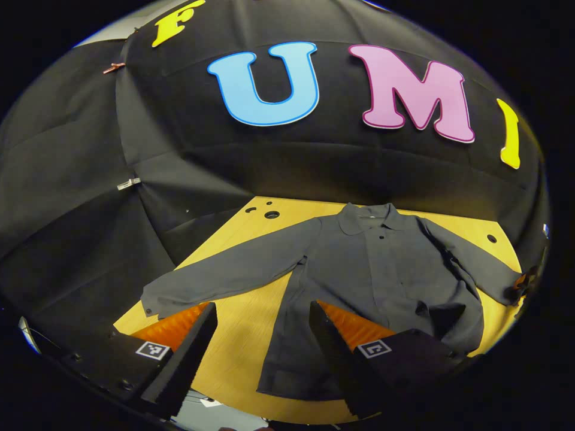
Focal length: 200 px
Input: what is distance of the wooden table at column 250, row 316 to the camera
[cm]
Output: 31.8
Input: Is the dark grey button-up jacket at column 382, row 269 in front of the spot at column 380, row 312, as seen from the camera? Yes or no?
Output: no
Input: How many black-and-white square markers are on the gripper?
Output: Two.
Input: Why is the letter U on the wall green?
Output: The letter U is actually light blue, not green.
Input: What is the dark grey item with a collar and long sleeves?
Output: It is a button-up shirt or jacket.
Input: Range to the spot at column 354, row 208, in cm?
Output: 60.7
